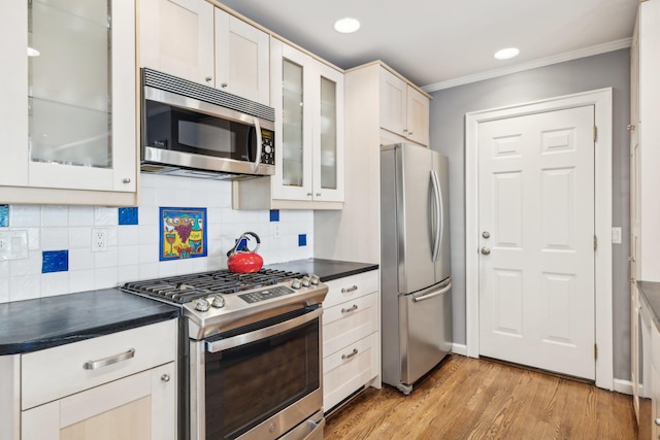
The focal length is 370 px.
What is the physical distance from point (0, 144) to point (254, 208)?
1290mm

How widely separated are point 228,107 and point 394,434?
2.03 m

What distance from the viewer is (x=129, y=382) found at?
1289mm

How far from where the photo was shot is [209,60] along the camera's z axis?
1900mm

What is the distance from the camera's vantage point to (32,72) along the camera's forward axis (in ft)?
4.41

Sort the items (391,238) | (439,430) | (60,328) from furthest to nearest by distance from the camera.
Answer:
(391,238) > (439,430) > (60,328)

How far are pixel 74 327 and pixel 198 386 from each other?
19.4 inches

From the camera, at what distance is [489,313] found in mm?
3191

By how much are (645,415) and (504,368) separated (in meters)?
1.40

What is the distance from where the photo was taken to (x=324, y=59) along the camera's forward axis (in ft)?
9.43

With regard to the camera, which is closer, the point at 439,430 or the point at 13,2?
the point at 13,2

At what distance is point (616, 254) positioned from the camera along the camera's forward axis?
2660 mm

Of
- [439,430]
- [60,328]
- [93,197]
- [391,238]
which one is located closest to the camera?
[60,328]

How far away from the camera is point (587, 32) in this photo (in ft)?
8.17

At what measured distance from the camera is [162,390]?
139 centimetres

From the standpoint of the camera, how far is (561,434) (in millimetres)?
2139

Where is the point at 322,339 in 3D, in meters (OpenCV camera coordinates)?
(-0.04, 0.66, 2.07)

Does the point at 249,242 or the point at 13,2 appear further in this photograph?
the point at 249,242

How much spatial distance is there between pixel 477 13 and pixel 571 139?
1269 mm

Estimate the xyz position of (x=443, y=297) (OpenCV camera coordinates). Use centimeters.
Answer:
(94, 64, 309)

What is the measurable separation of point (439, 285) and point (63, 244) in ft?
8.21

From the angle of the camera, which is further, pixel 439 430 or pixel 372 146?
pixel 372 146

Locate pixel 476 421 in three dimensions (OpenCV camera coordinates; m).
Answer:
(0.89, 1.23, 2.28)
